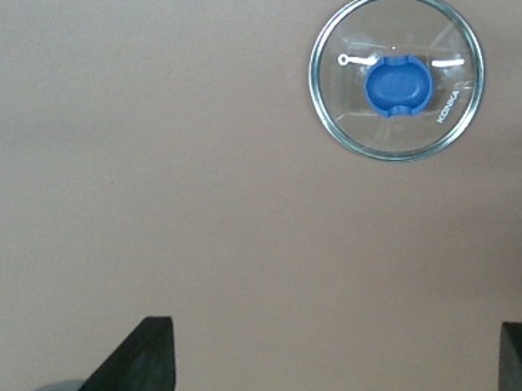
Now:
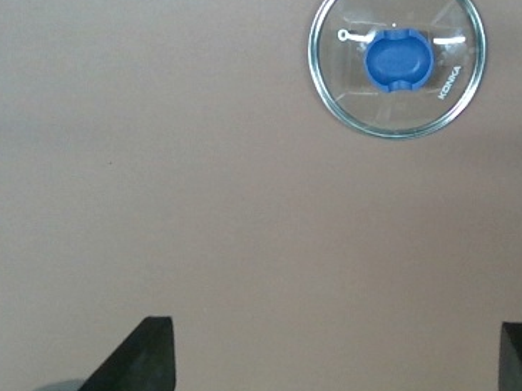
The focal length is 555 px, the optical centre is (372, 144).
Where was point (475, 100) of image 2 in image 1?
[474, 122]
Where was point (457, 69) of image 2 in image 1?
[455, 93]
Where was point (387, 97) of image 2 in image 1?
[386, 120]
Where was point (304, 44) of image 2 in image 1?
[305, 69]
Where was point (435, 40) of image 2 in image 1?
[434, 63]
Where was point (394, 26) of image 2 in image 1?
[393, 49]
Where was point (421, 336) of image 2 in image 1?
[419, 355]
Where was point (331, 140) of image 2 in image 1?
[331, 162]
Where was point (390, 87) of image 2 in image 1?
[389, 112]
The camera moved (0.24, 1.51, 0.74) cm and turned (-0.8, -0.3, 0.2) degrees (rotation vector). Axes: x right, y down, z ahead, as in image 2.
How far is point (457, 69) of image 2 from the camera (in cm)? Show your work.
In image 1: (455, 93)
Lens distortion: small
With the camera's turn undone = (455, 93) rotated by (0.8, 0.3, -0.2) degrees = (458, 85)
Parallax in y = 85 - 69 = 16 px
Pixels from centre = 85 - 144 = -59 px
Depth = (focal length * move down - pixels from centre * move ahead) / parallax = (555 * 1.51 - (-59) * 0.74) / 16 = (838.05 - (-43.66)) / 16 = 881.71 / 16 = 55.1 cm
